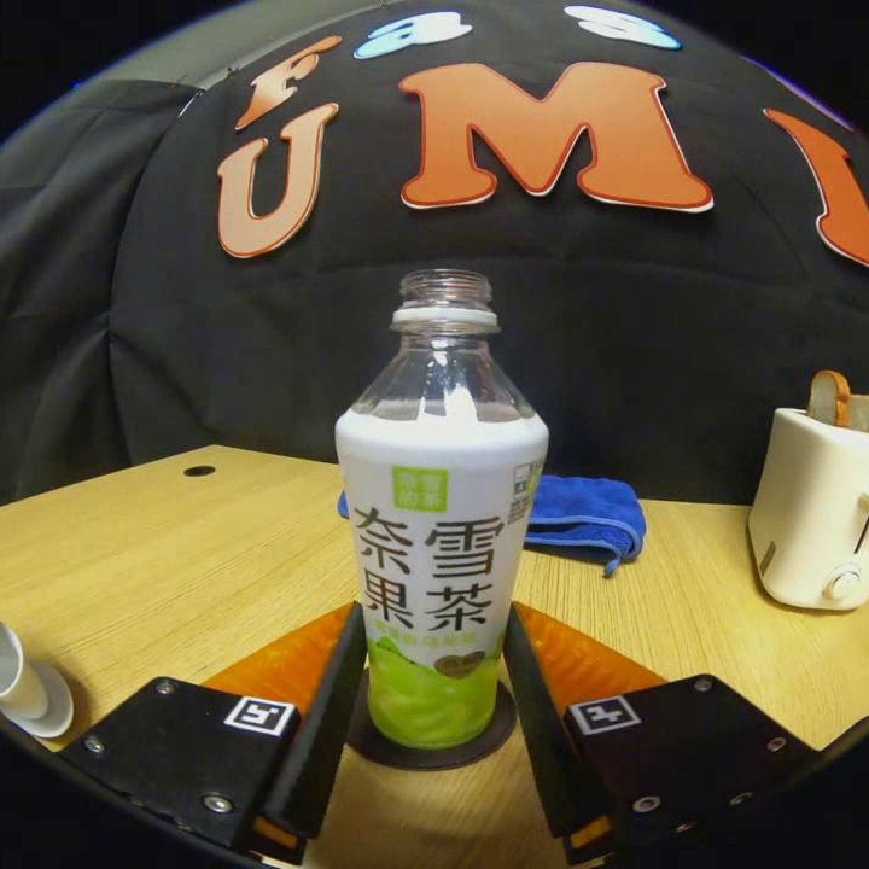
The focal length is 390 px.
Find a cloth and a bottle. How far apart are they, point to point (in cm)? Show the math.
Cloth: at (585, 514), depth ≈ 31.1 cm
Bottle: at (441, 432), depth ≈ 8.2 cm
Gap in the image plane ≈ 15.1 cm
Depth gap = 31.1 - 8.2 = 22.9 cm
Total distance = sqrt(gap in the image plane^2 + depth gap^2) = sqrt(15.1^2 + 22.9^2) = 27.4 cm
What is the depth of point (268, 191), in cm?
45.5
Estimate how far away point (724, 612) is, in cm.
19.8
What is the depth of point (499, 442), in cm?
8.4
